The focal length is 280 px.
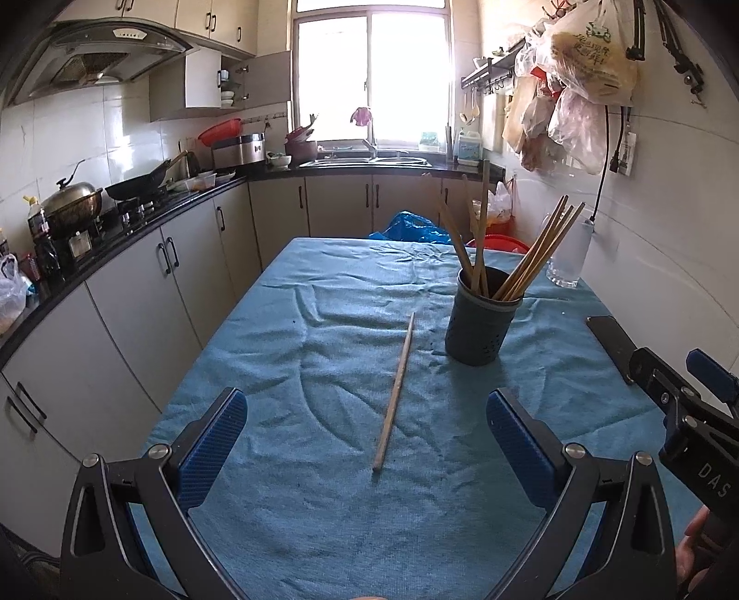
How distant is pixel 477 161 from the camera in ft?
5.23

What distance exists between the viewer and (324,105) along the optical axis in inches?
65.97

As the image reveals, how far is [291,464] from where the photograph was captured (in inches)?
8.85

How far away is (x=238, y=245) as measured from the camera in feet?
4.73

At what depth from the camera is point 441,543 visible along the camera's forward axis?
0.16 m

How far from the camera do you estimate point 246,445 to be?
23.5 cm

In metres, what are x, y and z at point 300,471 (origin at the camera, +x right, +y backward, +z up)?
(-0.060, -0.220, -0.147)

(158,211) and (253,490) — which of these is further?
(158,211)

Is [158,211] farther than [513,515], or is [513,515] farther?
[158,211]

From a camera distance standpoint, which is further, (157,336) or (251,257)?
(251,257)

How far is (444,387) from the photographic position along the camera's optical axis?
305 millimetres

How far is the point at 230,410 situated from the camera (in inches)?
3.81

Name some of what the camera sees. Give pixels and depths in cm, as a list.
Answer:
- wrinkled blue cloth (324, 531): 17.3 cm

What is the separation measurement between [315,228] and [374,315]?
4.215 feet

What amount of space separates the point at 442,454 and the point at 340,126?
2126 millimetres

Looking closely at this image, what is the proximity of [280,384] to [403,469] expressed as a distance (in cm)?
16.3

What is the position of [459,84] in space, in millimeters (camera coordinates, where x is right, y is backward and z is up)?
(620, -1392, 1500)

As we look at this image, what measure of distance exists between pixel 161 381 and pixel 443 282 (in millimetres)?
1062
